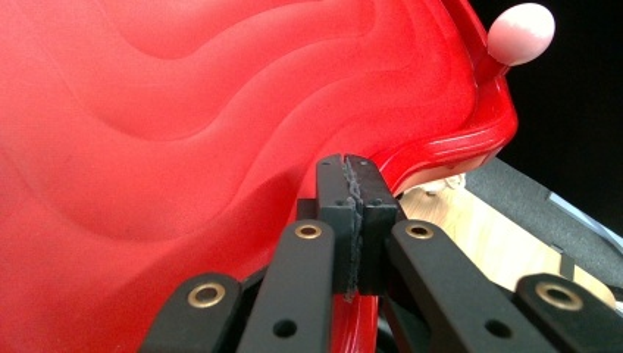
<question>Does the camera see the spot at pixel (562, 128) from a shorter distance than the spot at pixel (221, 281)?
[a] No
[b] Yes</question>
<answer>a</answer>
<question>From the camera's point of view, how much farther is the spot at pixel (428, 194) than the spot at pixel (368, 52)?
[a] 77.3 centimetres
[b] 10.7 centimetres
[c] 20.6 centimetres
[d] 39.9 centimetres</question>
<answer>d</answer>
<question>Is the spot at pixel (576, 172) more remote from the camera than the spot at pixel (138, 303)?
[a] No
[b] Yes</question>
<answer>b</answer>
